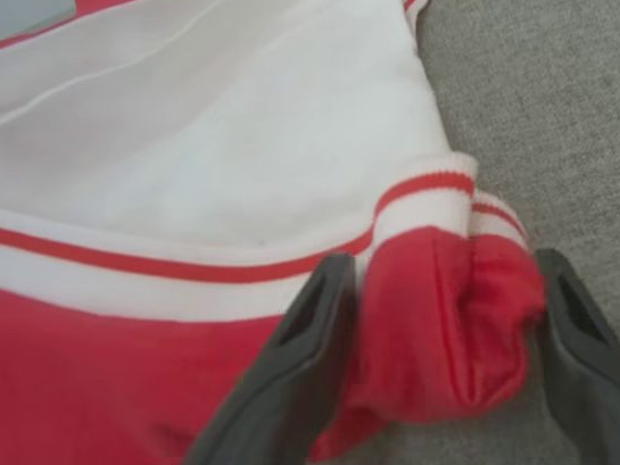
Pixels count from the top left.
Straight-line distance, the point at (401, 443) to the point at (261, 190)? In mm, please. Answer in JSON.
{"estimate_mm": 71}
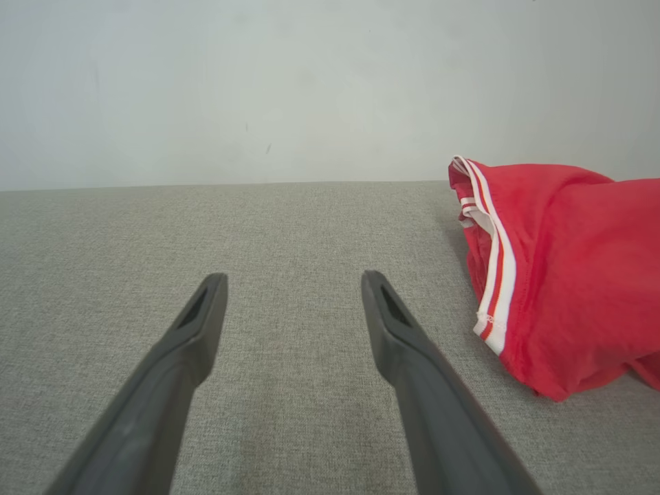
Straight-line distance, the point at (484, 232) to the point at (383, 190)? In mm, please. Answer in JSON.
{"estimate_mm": 163}
